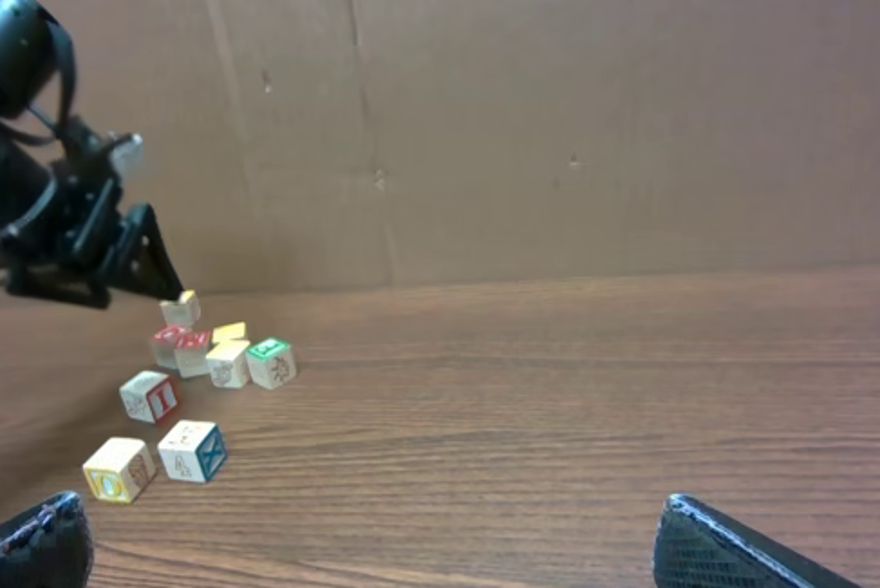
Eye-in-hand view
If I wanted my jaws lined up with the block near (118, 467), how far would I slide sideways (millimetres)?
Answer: left: 167
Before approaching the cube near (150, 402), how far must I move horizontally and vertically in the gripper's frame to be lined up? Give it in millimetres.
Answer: left: 178 and down: 191
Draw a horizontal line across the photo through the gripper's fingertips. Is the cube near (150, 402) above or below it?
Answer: above
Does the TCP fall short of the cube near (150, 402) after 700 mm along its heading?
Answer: no
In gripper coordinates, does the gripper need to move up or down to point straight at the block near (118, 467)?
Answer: down
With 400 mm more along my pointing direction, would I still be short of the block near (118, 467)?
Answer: no
